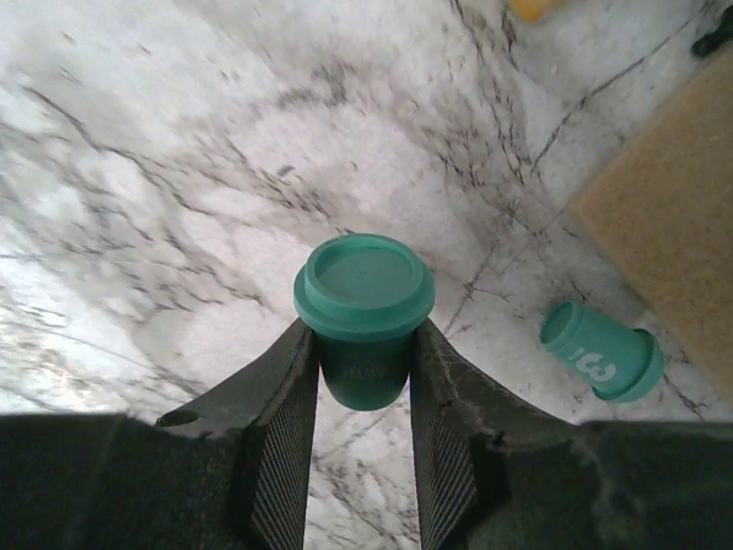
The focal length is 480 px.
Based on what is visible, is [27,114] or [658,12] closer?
[27,114]

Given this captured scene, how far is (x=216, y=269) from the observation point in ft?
0.656

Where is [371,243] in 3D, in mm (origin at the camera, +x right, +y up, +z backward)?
(1, 8, -131)

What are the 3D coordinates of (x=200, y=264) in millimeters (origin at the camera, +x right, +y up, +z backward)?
(-68, 4, -199)

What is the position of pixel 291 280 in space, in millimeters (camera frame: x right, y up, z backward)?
(-32, -2, -205)

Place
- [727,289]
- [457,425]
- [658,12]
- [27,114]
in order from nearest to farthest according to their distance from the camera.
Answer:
[457,425], [27,114], [658,12], [727,289]

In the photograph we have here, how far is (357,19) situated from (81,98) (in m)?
0.110

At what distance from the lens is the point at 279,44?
0.186 meters

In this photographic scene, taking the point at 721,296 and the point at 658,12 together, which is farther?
the point at 721,296

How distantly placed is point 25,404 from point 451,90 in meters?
0.220

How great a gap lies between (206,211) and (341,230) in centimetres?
5.5

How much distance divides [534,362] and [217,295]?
147mm

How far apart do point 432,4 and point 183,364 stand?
0.180 metres

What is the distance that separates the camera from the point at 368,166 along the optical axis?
200 mm

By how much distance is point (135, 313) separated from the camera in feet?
0.653

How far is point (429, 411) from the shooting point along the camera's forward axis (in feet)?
0.253

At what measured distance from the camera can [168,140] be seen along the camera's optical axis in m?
0.188

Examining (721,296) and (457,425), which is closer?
(457,425)

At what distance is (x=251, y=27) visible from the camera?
7.24 inches

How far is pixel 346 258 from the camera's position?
0.422 ft

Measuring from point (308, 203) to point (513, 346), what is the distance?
115 millimetres

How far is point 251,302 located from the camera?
0.670 ft

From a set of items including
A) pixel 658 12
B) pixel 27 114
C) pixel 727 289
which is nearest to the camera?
pixel 27 114
